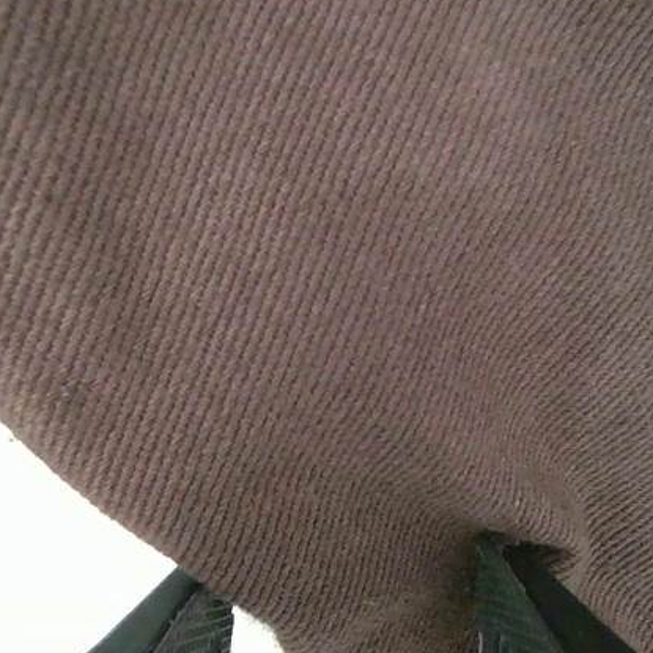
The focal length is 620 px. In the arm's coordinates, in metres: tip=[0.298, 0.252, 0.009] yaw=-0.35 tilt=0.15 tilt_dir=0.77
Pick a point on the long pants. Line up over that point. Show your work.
Long pants: at (353, 247)
Where the gripper would land: (355, 569)
Gap right in the image ~ -0.001 m
Gap up in the image ~ 0.050 m
Image right, in the arm's axes = (cos(yaw), sin(yaw)) = (cos(-0.35), sin(-0.35)) = (0.939, -0.343)
Image up, in the arm's axes = (-sin(yaw), cos(yaw)) = (0.343, 0.939)
Move = gap right * image right + gap up * image up = -0.001 * (0.939, -0.343) + 0.050 * (0.343, 0.939) = (0.016, 0.047) m
Goal = tip + move = (0.298, 0.252) + (0.016, 0.047) = (0.314, 0.299) m
Distance to move = sqrt(0.016**2 + 0.047**2) = 0.050 m
Lined up before moving (within 0.02 m)? 0.050 >= 0.02, so no
